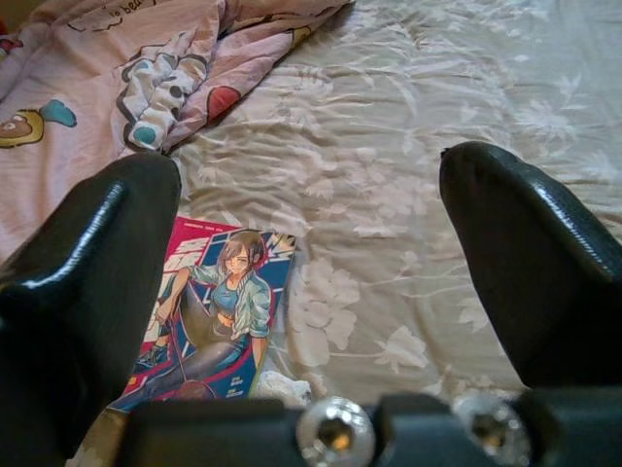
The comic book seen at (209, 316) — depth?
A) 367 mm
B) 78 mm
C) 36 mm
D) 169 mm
A)
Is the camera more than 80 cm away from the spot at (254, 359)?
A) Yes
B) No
B)
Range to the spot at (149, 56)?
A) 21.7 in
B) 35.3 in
A)
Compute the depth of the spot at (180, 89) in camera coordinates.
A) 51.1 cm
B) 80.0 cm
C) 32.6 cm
A)
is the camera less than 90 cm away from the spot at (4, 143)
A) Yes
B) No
A)
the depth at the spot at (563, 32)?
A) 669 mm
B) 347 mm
A)
